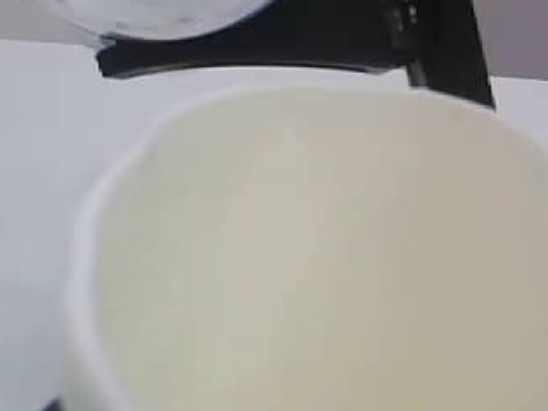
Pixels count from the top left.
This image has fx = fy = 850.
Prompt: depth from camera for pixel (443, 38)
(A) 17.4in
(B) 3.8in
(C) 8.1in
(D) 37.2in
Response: (C)

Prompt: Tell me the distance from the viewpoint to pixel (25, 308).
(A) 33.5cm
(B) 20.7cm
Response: (A)

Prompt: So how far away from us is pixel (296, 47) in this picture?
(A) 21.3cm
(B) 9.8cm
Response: (A)

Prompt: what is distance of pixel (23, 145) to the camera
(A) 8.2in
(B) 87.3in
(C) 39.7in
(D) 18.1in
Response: (D)

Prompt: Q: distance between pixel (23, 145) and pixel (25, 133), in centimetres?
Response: 1.5cm.

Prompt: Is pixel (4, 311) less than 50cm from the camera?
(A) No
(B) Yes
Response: (B)

